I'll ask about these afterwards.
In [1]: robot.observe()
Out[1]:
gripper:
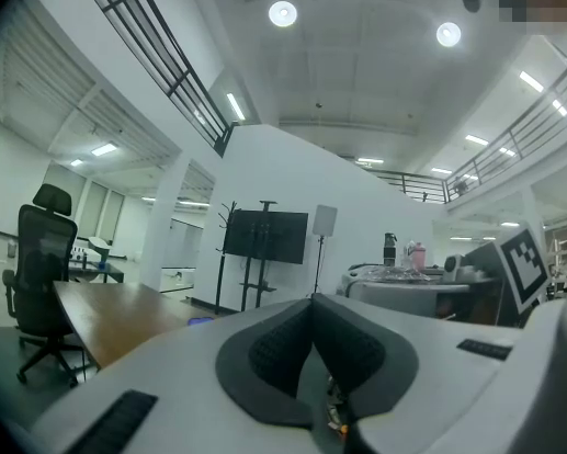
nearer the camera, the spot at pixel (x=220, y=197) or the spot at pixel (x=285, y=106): The spot at pixel (x=220, y=197).
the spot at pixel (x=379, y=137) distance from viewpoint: 17 feet.
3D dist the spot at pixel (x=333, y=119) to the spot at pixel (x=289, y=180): 14 feet.
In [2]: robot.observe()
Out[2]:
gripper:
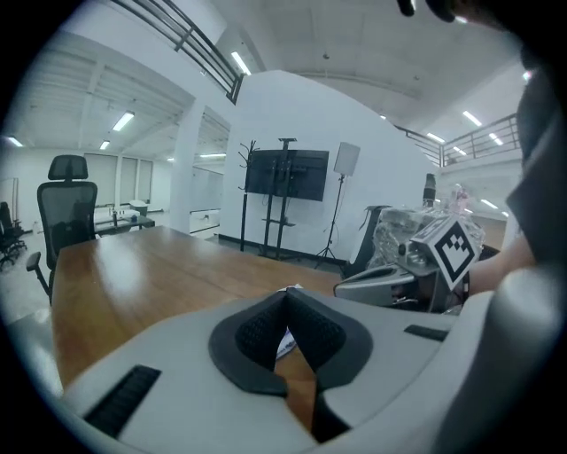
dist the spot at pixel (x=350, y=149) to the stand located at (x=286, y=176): 3 feet.
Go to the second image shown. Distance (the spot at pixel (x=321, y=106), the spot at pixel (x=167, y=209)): 22 feet.
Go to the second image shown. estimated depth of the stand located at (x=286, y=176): 6 feet.
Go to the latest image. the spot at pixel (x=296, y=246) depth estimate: 7 feet.
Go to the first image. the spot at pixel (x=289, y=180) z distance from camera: 9 feet.
